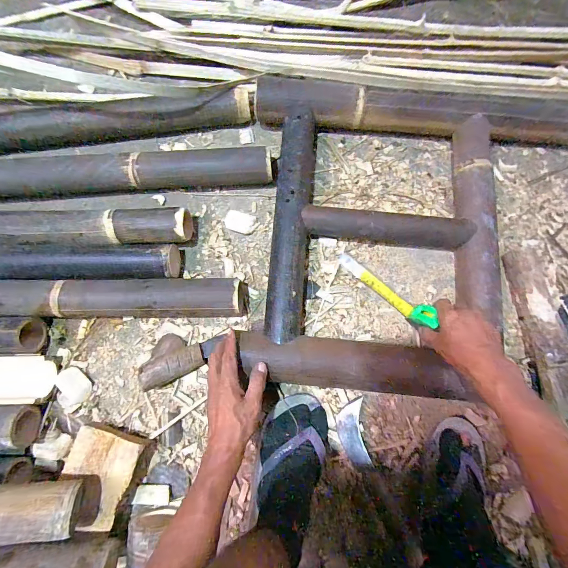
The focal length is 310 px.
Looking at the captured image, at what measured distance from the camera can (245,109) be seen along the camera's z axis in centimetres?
62.3

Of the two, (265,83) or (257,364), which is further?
(265,83)

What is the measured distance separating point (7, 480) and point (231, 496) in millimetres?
365

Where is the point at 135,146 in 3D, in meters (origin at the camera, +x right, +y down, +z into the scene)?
(-0.314, -0.291, 0.658)

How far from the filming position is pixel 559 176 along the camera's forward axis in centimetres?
63.1

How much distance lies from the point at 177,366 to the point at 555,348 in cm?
62.3

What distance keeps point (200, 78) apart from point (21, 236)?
488 millimetres

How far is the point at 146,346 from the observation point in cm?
58.8

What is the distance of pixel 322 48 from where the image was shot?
671 mm

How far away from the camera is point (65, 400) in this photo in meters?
0.561

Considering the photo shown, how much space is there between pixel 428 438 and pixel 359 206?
0.445m

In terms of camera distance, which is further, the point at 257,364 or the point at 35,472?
the point at 35,472

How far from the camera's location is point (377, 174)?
2.108ft

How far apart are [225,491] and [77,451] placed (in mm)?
298

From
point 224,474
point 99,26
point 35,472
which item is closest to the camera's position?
point 224,474

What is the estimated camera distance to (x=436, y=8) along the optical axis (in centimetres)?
71.0

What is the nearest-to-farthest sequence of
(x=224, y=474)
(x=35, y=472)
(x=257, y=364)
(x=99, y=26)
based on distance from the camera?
(x=224, y=474), (x=257, y=364), (x=35, y=472), (x=99, y=26)

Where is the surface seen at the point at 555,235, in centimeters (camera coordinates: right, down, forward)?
(52.3, -9.4, 60.1)

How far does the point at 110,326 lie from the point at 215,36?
66.4 centimetres

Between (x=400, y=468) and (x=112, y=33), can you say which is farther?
(x=112, y=33)

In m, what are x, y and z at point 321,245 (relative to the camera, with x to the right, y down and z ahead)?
(0.074, -0.074, 0.609)

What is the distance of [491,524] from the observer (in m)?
0.437

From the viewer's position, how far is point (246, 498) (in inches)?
20.92
